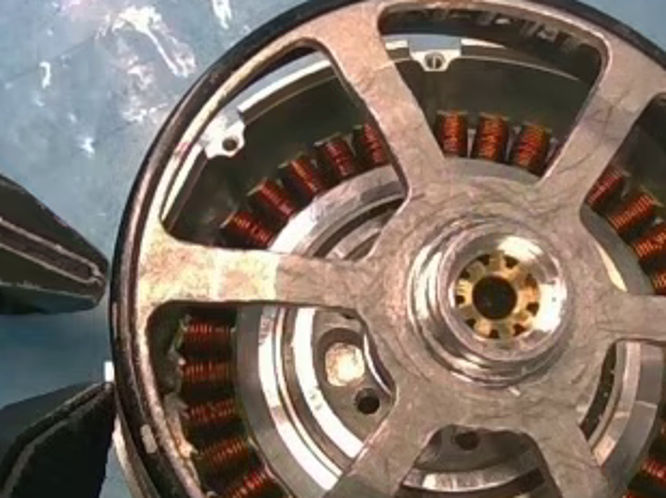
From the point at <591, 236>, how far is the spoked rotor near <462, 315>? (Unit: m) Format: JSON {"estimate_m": 0.024}
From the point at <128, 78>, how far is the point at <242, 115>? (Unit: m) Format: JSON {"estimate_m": 0.065}
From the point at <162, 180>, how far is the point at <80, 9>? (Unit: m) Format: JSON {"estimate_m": 0.090}
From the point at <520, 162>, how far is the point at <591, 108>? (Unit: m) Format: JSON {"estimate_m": 0.012}
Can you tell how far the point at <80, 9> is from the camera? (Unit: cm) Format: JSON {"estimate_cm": 19.3}
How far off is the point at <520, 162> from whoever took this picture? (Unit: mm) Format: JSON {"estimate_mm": 131}
